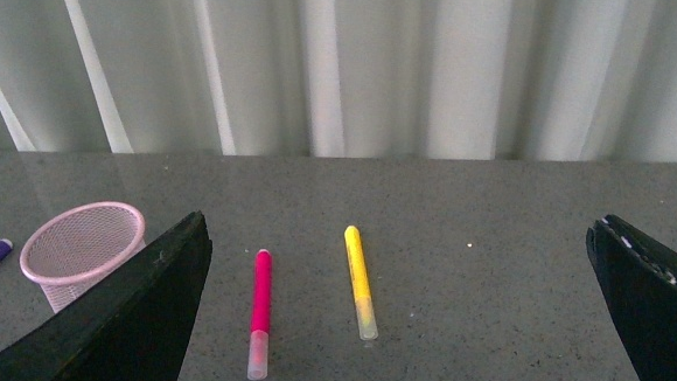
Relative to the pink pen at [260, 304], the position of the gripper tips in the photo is higher.
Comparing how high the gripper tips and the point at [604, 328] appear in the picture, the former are higher.
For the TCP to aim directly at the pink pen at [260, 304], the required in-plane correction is 0.09 metres left and 0.28 metres down.
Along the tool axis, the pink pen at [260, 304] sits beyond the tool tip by 0.21 metres.
